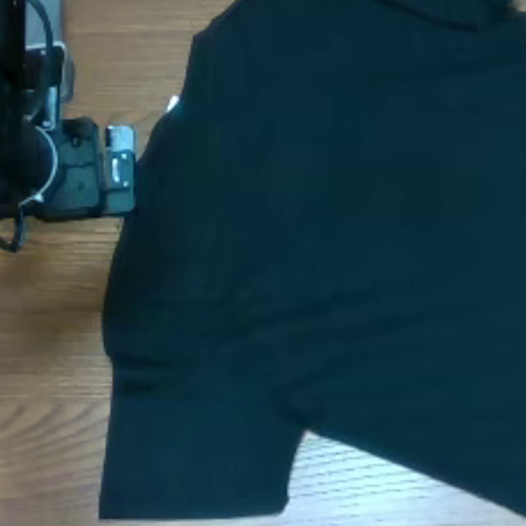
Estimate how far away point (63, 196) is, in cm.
72.5
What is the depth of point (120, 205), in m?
0.742
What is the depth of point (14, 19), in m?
0.655
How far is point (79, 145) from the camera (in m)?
0.731
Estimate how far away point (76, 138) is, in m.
0.732
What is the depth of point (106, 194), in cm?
74.4
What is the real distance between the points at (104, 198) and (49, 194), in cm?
4.0
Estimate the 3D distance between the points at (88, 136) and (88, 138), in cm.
0.2
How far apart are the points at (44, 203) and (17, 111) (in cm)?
12.5
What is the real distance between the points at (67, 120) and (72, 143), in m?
0.017
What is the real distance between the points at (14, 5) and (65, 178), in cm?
12.6
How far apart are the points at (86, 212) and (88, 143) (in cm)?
4.8
